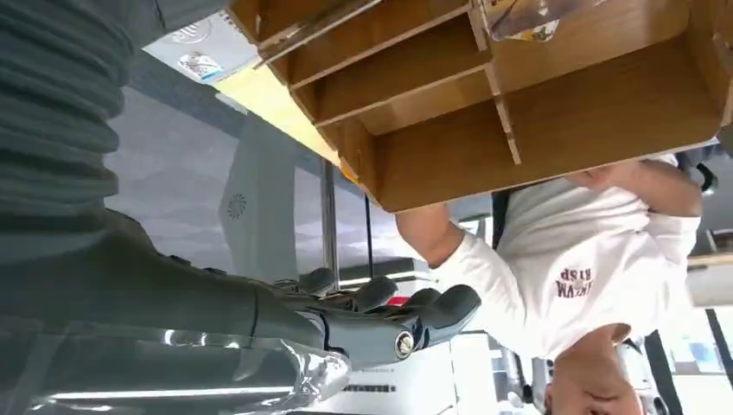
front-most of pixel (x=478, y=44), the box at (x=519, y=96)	pixel (x=478, y=44)
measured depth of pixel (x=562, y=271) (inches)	30.6
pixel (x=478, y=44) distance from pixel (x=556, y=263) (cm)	72.2
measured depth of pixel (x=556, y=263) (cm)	77.9
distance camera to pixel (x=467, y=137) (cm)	24.6
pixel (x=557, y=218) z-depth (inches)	31.4
